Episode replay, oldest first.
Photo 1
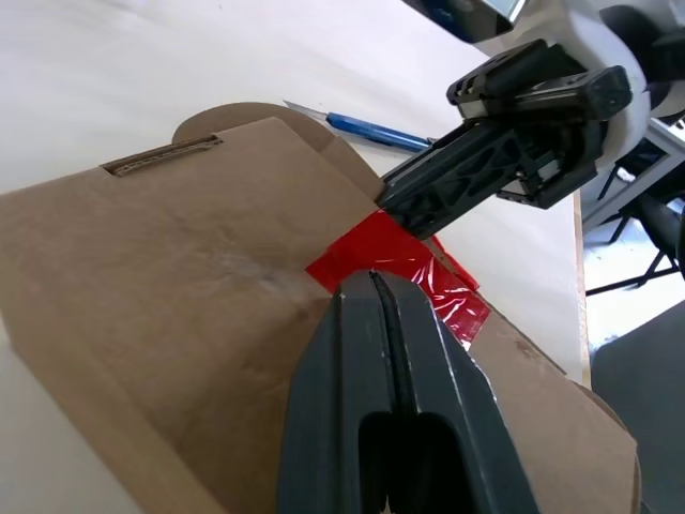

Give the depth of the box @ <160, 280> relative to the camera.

Roughly 94 millimeters.

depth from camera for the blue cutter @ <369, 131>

Roughly 258 millimeters.

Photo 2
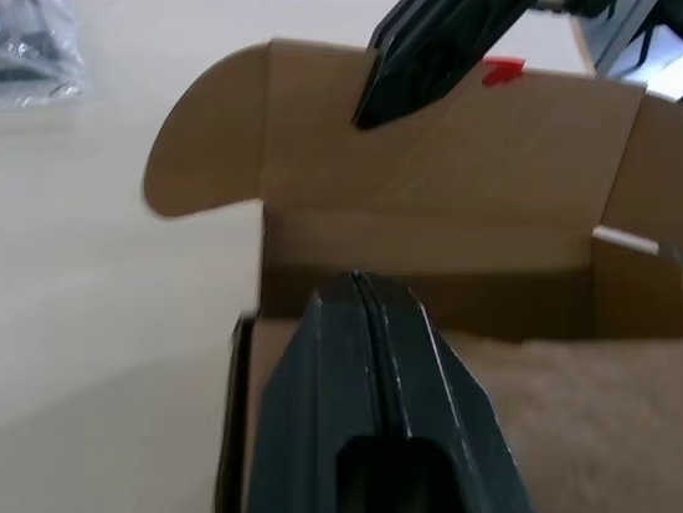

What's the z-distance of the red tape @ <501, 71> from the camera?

Roughly 154 millimeters.

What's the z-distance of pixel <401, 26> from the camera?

Roughly 152 millimeters.

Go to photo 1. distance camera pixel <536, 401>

Roughly 115 millimeters.

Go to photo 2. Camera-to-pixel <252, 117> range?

Roughly 148 millimeters.

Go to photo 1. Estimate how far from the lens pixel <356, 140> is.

Roughly 258 millimeters.

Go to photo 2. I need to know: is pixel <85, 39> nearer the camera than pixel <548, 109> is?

Nope.

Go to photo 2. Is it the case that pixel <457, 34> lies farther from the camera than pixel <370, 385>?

Yep.

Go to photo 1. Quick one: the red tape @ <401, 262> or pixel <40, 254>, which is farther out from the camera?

The red tape @ <401, 262>.

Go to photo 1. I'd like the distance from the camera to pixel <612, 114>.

Roughly 128 millimeters.

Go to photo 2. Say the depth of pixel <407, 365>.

Roughly 64 millimeters.

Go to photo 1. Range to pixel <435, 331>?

Roughly 69 millimeters.

